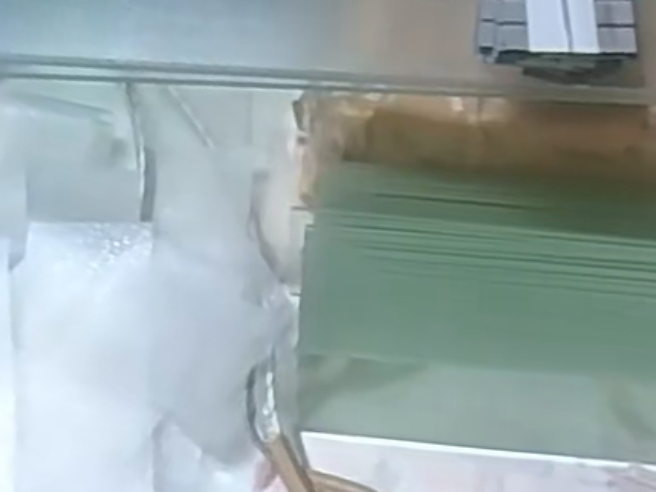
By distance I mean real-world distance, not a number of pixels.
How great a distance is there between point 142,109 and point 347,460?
0.166m

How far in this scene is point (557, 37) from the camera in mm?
282

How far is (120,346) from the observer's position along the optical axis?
13.39 inches

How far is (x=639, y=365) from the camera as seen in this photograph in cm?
35.7

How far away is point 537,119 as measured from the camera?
0.321 meters

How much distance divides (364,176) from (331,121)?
25mm

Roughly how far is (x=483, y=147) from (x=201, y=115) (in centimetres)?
12.9

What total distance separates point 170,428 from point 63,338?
0.049 m

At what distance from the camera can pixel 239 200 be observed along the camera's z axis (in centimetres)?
37.3

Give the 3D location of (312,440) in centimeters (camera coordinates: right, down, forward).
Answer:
(-0.5, 6.9, 34.4)

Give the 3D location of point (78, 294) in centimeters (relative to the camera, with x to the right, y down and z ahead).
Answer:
(-8.9, 1.7, 34.2)

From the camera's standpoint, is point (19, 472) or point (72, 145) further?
point (72, 145)

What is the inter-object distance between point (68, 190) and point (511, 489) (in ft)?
0.642

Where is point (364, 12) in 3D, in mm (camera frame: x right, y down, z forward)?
(13, -84, 342)

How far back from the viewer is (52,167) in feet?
1.197

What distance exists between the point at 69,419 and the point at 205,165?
11.2 centimetres

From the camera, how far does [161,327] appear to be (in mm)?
342

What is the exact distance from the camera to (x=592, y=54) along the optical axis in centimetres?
28.0

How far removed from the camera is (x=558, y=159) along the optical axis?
330mm
